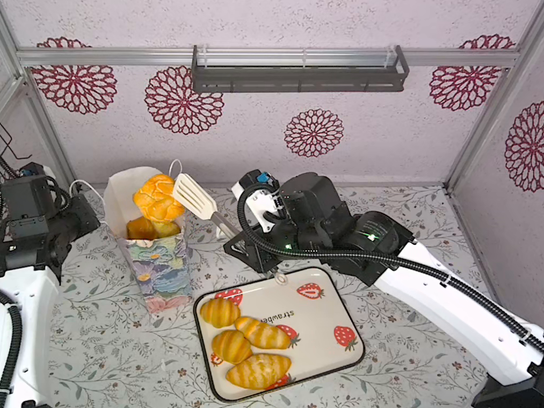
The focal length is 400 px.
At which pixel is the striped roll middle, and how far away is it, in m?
(269, 336), 0.897 m
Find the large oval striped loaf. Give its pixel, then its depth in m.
(259, 371), 0.832 m
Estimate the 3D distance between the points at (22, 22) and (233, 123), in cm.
54.6
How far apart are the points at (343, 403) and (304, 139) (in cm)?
70.7
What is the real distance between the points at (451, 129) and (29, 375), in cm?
116.5
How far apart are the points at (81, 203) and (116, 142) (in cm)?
51.8
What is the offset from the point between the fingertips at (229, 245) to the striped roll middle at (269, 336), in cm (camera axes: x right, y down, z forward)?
8.2, 21.5, 21.5
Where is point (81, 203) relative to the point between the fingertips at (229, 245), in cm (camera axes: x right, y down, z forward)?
-25.2, -7.2, 0.2
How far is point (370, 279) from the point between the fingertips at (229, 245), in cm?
26.5
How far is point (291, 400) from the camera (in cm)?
84.3
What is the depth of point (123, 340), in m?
0.93
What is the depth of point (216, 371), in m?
0.87
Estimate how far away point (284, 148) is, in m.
1.19
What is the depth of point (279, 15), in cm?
88.9
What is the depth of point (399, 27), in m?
0.91
